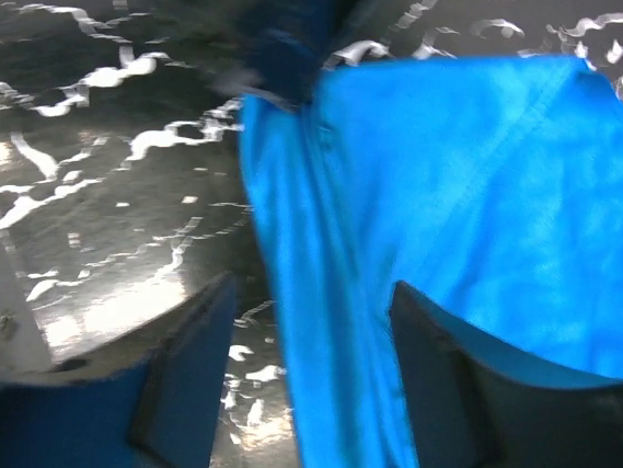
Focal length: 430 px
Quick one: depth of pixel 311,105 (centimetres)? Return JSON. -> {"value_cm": 20.2}
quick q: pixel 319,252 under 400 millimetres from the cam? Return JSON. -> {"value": true}
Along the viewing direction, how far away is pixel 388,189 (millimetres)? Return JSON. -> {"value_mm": 213}
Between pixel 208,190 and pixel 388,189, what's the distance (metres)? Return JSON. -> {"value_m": 0.087}
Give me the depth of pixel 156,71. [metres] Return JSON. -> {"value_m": 0.194}
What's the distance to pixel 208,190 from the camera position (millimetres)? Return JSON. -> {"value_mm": 202}
